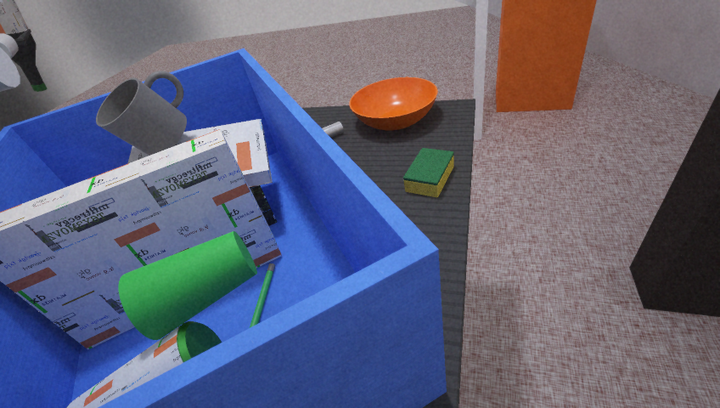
Query: Please report the distance between the lens and the spot at 256,194.
Result: 0.553 m.
Query: distance from the cup located at 184,284 to the bowl located at 394,102?
Result: 0.658 m.
Query: Work out which of the spot at 426,300 and the bowl located at 394,102 is closer to the camera.
Result: The spot at 426,300.
